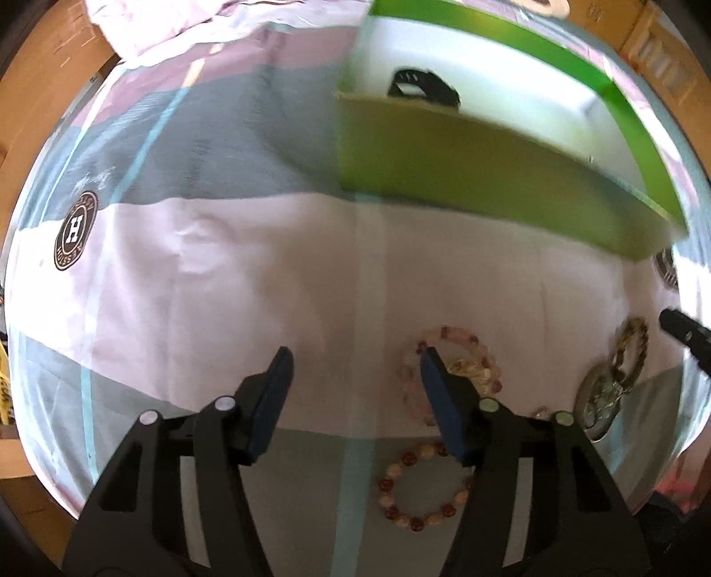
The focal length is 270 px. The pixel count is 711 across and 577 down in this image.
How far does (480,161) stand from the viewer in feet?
0.353

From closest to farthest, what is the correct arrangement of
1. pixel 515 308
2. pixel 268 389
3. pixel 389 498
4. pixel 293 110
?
pixel 268 389 < pixel 389 498 < pixel 515 308 < pixel 293 110

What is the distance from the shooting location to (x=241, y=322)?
133 mm

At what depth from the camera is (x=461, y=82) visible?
0.187 metres

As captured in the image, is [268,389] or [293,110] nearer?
[268,389]

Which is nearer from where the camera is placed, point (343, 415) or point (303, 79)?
point (343, 415)

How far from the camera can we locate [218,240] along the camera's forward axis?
0.144 metres

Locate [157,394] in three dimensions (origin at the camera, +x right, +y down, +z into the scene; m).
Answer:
(-0.119, 0.067, 0.121)

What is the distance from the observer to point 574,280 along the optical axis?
142mm

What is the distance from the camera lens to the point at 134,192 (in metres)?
0.154

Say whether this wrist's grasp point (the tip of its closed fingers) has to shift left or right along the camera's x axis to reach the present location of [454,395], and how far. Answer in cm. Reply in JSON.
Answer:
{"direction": "right", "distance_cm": 3.3}

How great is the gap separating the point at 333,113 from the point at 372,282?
0.130 m

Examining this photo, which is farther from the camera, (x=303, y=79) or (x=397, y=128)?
(x=303, y=79)

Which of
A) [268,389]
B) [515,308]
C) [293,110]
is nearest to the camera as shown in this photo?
[268,389]

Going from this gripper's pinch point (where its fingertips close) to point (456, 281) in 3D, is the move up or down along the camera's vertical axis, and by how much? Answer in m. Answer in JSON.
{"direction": "up", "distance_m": 0.035}

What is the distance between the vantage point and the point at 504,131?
0.281 feet

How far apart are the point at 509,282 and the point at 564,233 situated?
65 millimetres

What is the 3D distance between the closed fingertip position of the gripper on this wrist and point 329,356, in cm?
1.3

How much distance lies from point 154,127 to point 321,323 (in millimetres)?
246

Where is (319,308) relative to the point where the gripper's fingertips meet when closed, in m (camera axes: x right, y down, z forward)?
(-0.018, -0.022, 0.006)

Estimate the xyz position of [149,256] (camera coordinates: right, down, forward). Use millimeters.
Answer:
(-136, -17, 141)

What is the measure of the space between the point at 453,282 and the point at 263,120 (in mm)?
172

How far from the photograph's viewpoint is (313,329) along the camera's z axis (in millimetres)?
134

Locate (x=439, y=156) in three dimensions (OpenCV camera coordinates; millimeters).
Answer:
(38, -58, 111)

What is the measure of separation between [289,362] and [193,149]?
0.572ft

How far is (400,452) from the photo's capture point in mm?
118

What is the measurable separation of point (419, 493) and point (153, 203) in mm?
251
